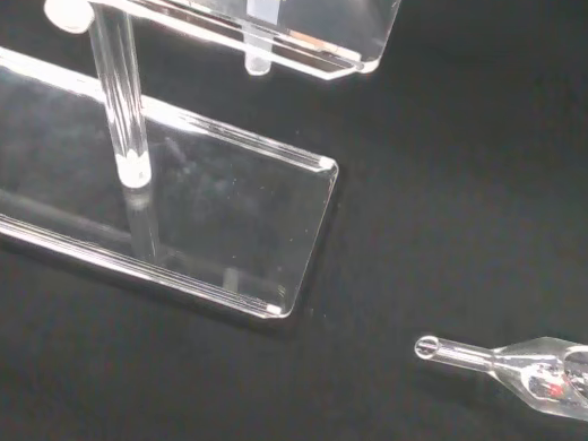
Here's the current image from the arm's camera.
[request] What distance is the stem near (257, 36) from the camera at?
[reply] approx. 7.3 in
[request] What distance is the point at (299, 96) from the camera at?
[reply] approx. 15.9 in
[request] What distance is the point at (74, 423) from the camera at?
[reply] approx. 12.3 in
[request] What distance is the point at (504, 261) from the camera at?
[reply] approx. 14.7 in
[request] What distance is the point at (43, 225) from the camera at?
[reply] approx. 13.8 in
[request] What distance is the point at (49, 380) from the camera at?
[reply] approx. 12.6 in
